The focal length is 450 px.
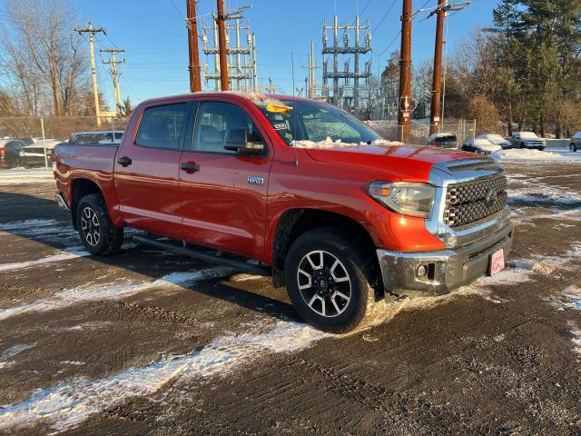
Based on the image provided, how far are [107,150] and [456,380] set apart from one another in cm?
468

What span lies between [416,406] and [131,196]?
3912 mm

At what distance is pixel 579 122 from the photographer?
4925cm

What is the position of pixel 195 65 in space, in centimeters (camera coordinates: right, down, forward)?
(-388, -622, 1836)

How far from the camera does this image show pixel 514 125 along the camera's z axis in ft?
174

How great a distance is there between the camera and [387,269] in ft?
10.6

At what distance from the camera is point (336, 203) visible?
339 cm

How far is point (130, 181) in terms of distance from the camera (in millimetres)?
5207

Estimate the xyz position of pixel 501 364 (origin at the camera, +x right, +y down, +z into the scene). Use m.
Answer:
(1.48, 1.03, 3.15)

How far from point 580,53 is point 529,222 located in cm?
5484

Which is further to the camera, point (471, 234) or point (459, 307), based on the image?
point (459, 307)

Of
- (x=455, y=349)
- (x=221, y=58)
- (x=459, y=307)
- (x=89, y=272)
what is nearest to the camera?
(x=455, y=349)

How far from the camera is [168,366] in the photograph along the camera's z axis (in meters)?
3.18

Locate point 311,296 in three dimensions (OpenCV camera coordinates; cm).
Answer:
(18, 65, 373)

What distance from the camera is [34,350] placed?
344 centimetres

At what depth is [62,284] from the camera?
4941 millimetres

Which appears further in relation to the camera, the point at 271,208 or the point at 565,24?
the point at 565,24

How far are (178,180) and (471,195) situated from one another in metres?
2.79

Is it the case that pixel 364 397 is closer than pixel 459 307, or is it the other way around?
pixel 364 397

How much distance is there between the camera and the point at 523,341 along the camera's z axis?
11.4 feet

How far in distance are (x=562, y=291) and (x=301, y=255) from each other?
2.80 metres

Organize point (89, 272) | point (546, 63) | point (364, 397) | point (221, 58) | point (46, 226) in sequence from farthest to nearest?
point (546, 63)
point (221, 58)
point (46, 226)
point (89, 272)
point (364, 397)

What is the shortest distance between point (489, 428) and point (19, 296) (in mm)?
4432
